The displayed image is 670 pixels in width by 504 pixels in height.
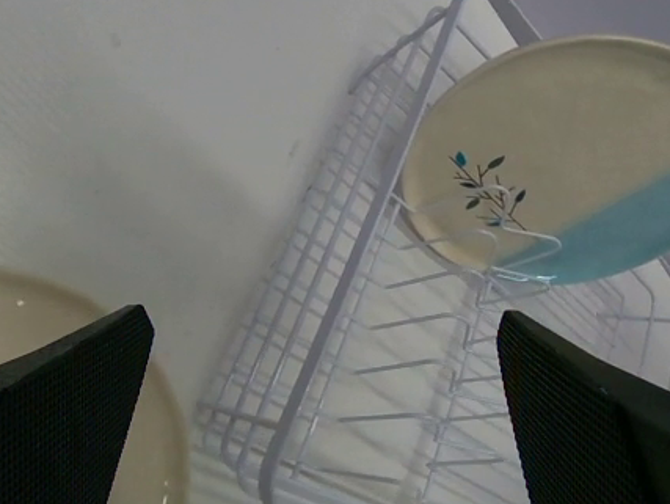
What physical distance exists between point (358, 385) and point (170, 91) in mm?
221

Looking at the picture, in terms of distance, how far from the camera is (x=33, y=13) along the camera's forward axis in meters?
0.301

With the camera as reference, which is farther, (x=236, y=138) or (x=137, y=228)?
(x=236, y=138)

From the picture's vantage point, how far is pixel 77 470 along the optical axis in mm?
112

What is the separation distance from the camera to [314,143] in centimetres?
40.2

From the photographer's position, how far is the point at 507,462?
50.4 cm

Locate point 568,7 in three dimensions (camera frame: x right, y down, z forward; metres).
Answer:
(0.197, -0.206, 0.508)

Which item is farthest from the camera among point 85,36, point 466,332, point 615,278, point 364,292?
point 615,278

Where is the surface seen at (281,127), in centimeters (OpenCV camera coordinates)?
(-3.3, -7.8, 38.7)

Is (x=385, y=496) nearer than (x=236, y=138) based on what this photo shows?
No

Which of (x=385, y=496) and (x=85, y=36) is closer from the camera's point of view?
(x=85, y=36)

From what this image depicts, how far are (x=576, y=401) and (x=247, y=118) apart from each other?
0.307 metres

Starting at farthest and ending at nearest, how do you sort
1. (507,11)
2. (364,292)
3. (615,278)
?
1. (615,278)
2. (507,11)
3. (364,292)

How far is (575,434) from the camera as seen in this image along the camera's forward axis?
0.323ft

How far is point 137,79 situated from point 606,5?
38.1 cm

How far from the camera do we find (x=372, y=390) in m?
0.421

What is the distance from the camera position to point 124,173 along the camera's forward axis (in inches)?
12.80

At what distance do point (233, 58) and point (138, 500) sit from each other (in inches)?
9.94

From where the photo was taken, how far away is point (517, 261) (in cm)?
45.0

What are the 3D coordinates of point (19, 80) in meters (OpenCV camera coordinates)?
(-0.152, -0.083, 0.296)

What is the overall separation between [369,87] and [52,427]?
369mm

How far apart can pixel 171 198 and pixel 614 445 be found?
0.959 ft

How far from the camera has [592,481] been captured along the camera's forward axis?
92mm
